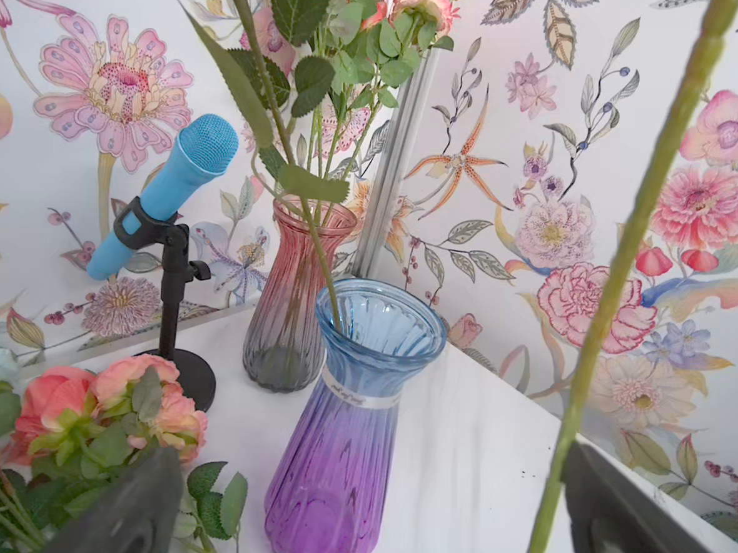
Input: Could you check if the purple vase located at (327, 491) is to the left or right of the black stand located at (161, 231) in this image?
Output: right
Input: So in this frame, is the blue microphone off to the right or the left of the gripper?
Output: left
Input: Compared to the black stand located at (161, 231), is the blue microphone down or up on screen?
Output: up
Input: To widen the gap from the purple vase, which vertical direction should the gripper move in the picture?
Output: up
